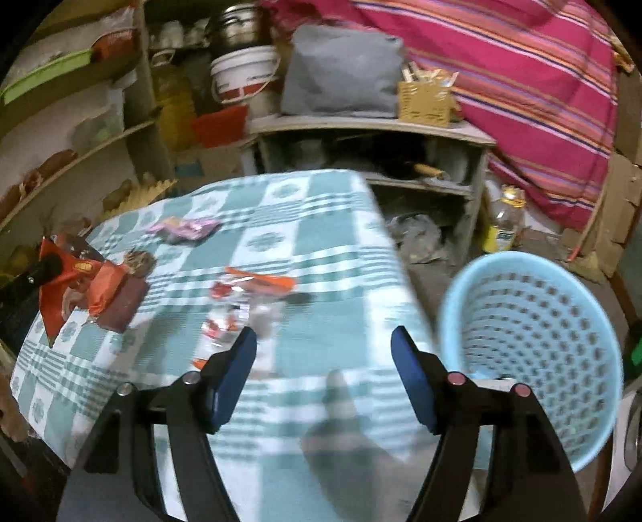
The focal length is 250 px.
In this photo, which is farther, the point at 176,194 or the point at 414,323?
the point at 176,194

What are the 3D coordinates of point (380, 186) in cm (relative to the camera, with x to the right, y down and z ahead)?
(25.1, -33.0, 100.3)

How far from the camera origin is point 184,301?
0.838ft

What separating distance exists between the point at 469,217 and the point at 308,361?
785 mm

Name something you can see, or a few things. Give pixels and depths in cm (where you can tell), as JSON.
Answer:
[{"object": "clear wrapper", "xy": [237, 304]}, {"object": "table", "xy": [321, 224], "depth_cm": 33.9}]

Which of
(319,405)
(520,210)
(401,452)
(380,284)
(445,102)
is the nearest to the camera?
(401,452)

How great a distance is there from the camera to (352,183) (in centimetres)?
43.2

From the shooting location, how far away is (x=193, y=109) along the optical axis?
82.5 centimetres

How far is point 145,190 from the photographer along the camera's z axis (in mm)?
771

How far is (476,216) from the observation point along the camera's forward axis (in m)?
0.704

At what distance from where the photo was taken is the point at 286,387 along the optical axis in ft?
0.573

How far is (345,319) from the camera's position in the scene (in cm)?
21.8

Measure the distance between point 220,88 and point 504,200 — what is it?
1.284 metres

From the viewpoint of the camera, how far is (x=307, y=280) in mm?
262

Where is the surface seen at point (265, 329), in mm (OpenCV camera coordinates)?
(-52, 61, 218)

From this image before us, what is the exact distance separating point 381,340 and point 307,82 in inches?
35.23

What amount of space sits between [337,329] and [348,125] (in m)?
0.641

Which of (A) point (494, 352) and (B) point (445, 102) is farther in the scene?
(B) point (445, 102)
